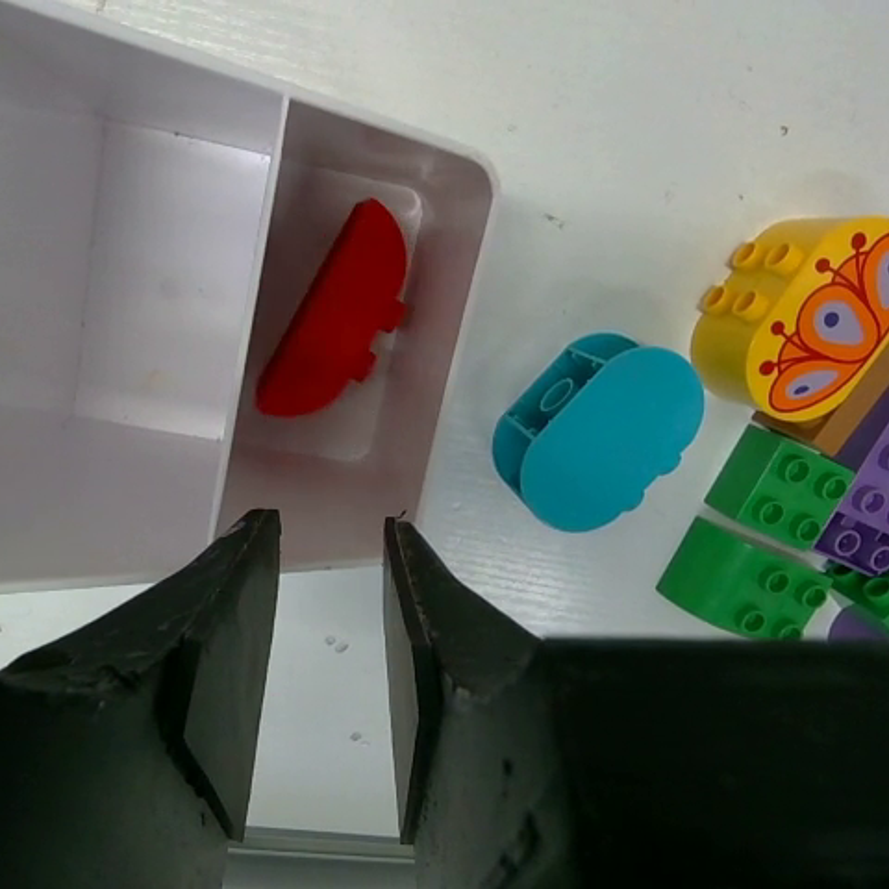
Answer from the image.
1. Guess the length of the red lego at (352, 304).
close to 5.9 cm
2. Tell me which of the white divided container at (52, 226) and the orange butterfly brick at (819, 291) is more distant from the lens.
The orange butterfly brick is deeper.
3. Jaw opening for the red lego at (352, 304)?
roughly 2.2 cm
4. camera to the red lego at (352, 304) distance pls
19.5 cm from the camera.
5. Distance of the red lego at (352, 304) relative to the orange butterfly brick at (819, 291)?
Somewhere around 13.6 cm.
